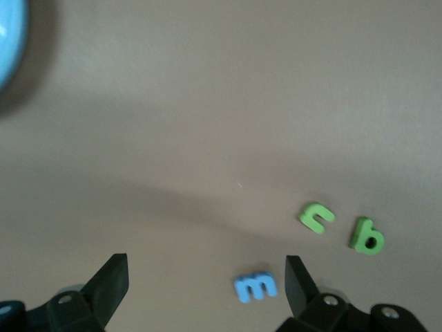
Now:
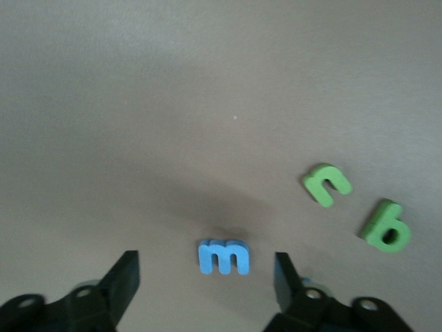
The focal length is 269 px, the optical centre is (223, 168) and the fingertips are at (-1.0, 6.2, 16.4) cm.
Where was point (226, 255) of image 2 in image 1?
[257, 285]
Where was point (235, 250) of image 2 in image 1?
[263, 279]
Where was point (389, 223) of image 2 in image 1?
[367, 233]
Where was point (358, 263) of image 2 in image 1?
[353, 266]
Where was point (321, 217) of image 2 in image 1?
[318, 241]
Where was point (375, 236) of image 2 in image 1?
[360, 244]
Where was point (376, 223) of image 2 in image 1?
[359, 235]
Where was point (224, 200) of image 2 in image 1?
[245, 244]
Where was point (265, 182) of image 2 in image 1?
[272, 225]
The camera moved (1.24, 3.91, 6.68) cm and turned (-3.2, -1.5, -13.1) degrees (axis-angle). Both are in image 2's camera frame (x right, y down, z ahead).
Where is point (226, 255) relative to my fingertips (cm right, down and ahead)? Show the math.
In image 1: (257, 285)
Lens distortion: small
With the camera's turn undone = (257, 285) rotated by (3.2, 1.5, 13.1) degrees = (238, 273)
Disparity in y = 273 - 255 = 18 px
Pixels from centre = 273 - 168 = 105 px
Depth = (focal length × move down - pixels from centre × move ahead) / disparity = (269 × 3.91 - 105 × 6.68) / 18 = (1051.79 - 701.4) / 18 = 350.39 / 18 = 19.5 cm
Right of the camera = (x - centre x) × depth / focal length = (226 - 223) × 19.5 / 269 = 0.2 cm
Down from the camera = (y - centre y) × depth / focal length = (255 - 168) × 19.5 / 269 = 6.3 cm
Offset = (right, down, depth) - fingertips = (0.2, 6.3, 19.5) - (-1.0, 6.2, 16.4) = (1.2, 0.1, 3.1) cm
Between the fingers? no
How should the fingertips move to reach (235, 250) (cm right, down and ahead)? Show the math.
In image 1: (263, 279)
Lens distortion: small
With the camera's turn undone = (263, 279) rotated by (3.2, 1.5, 13.1) degrees = (245, 269)
Disparity in y = 269 - 250 = 19 px
Pixels from centre = 269 - 168 = 101 px
Depth = (focal length × move down - pixels from centre × move ahead) / disparity = (269 × 3.91 - 101 × 6.68) / 19 = (1051.79 - 674.68) / 19 = 377.11 / 19 = 19.8 cm
Right of the camera = (x - centre x) × depth / focal length = (235 - 223) × 19.8 / 269 = 0.9 cm
Down from the camera = (y - centre y) × depth / focal length = (250 - 168) × 19.8 / 269 = 6.0 cm
Offset = (right, down, depth) - fingertips = (0.9, 6.0, 19.8) - (-1.0, 6.2, 16.4) = (1.9, -0.2, 3.4) cm
Between the fingers? no
